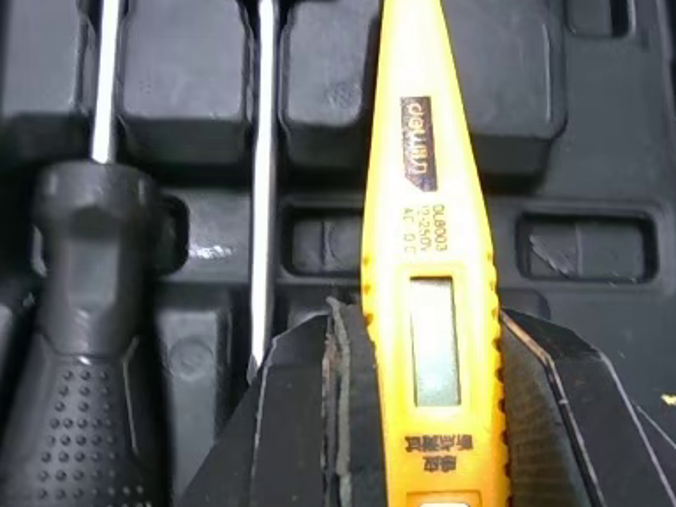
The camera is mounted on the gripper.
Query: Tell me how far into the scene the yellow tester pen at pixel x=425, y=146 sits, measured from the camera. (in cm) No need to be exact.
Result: The yellow tester pen at pixel x=425, y=146 sits 10 cm from the camera.
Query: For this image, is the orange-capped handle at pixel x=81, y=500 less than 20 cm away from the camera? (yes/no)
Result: yes
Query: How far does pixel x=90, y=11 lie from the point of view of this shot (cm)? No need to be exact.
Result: The z-distance from the camera to pixel x=90, y=11 is 13 cm.
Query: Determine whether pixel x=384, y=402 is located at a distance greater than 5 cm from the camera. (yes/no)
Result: yes
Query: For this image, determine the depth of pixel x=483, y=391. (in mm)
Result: The camera sees pixel x=483, y=391 at a depth of 86 mm.
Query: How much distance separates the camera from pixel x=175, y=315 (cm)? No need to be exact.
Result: Relative to the camera, pixel x=175, y=315 sits at a depth of 12 cm.
